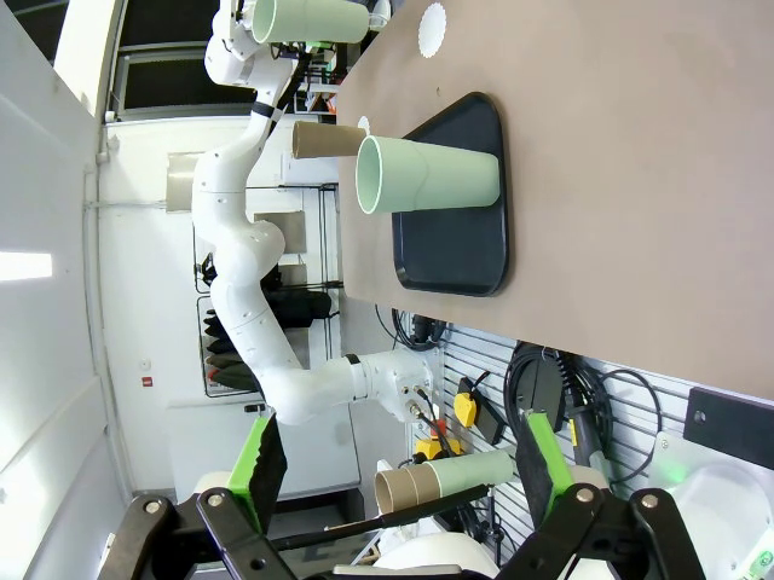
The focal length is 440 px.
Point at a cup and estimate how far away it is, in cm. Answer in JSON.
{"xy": [402, 174], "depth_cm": 43.9}
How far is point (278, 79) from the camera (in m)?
0.715
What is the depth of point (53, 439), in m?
2.254
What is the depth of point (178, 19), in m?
3.600
